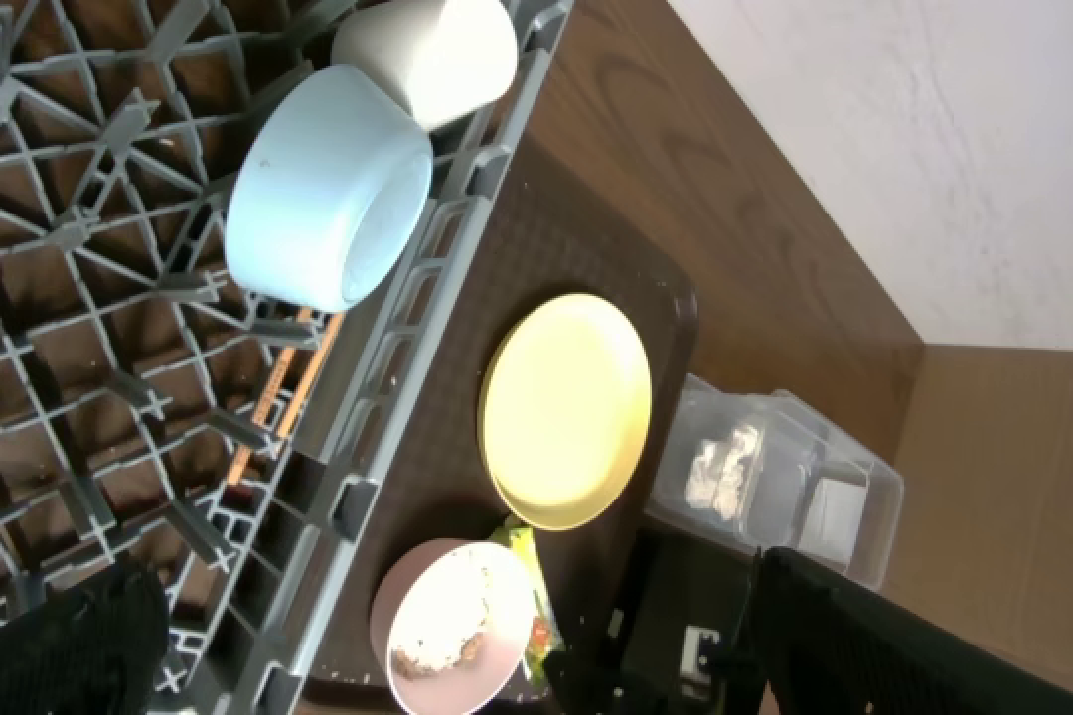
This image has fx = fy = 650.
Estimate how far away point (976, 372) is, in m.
0.929
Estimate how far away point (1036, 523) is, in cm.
81.3
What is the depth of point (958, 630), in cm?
82.6
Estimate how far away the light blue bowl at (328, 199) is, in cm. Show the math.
Physical size ≈ 10.2 cm
Edges: (278, 297), (381, 91)
Apparent size = √((381 - 278)² + (297 - 91)²) = 230 px
Depth = focal length × physical size / apparent size = 650 × 10.2 / 230 = 28.8 cm
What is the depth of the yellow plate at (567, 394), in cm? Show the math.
Physical size ≈ 18.2 cm
Edges: (565, 296), (565, 529)
Apparent size = 529 - 296 = 233 px
Depth = focal length × physical size / apparent size = 650 × 18.2 / 233 = 50.8 cm
